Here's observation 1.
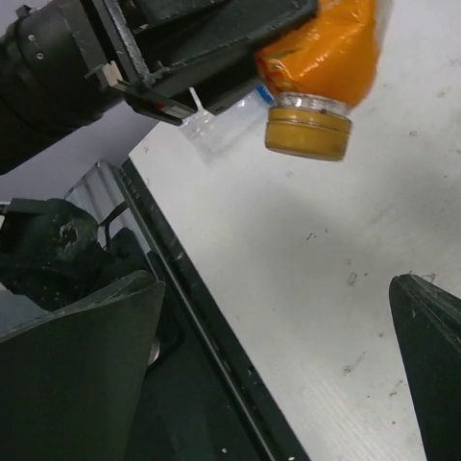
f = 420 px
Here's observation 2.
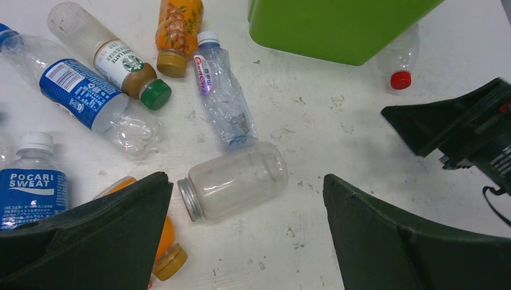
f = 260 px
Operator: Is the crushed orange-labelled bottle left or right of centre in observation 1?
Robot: Right
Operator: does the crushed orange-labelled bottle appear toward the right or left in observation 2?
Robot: Left
